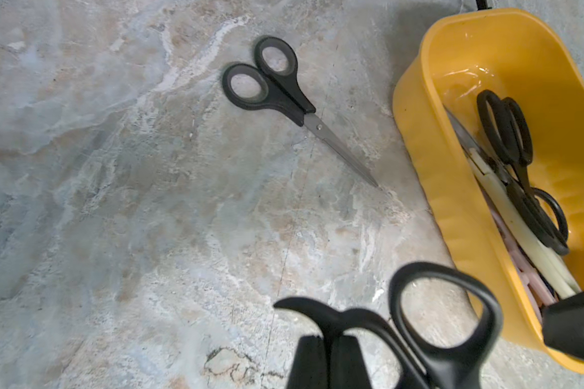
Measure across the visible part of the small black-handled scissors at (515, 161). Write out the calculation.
Actual size ≈ 13.7 cm
Opposite edges: (486, 89), (551, 248)
Size in pixels = √((551 − 486)² + (248 − 89)²) = 172 px
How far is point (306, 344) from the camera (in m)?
0.090
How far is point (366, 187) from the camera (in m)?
0.264
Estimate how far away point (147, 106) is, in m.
0.225
